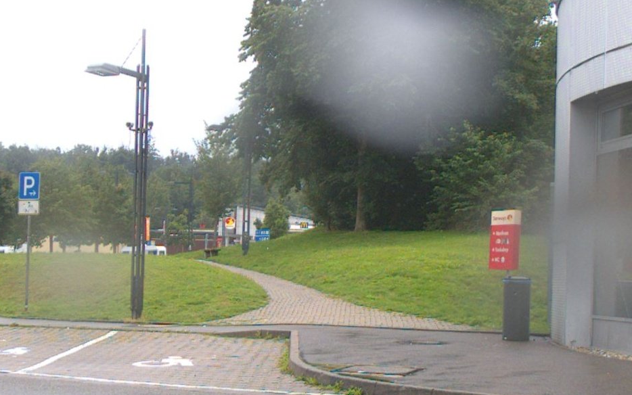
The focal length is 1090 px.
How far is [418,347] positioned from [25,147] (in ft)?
41.6

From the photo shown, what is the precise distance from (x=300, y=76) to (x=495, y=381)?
31200 mm

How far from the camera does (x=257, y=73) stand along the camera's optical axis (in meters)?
44.9

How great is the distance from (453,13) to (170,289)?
21.4 meters

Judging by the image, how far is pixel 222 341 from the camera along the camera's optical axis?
18.6 meters

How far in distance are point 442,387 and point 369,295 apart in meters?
14.7

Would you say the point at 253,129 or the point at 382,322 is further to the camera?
the point at 253,129

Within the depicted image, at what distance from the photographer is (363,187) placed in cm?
4667

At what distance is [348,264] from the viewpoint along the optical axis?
3289 cm

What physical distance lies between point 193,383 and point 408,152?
122ft

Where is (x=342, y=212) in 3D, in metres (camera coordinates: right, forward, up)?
(1.19, 50.53, -0.69)

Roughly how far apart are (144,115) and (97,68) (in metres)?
1.86

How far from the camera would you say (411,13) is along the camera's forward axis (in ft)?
139

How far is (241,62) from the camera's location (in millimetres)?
46255

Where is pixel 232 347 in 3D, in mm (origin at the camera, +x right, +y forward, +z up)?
(-1341, 17448, -2298)

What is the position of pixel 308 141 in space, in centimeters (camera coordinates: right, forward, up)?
(-37, 5108, 248)

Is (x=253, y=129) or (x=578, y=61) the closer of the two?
(x=578, y=61)

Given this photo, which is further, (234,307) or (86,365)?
(234,307)

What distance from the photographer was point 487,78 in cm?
4684

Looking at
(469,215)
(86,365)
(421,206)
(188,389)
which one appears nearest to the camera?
(188,389)

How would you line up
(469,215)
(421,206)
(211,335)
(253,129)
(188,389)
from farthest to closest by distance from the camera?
1. (421,206)
2. (253,129)
3. (469,215)
4. (211,335)
5. (188,389)

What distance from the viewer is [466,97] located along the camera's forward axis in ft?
153

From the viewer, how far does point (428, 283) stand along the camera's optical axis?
1112 inches
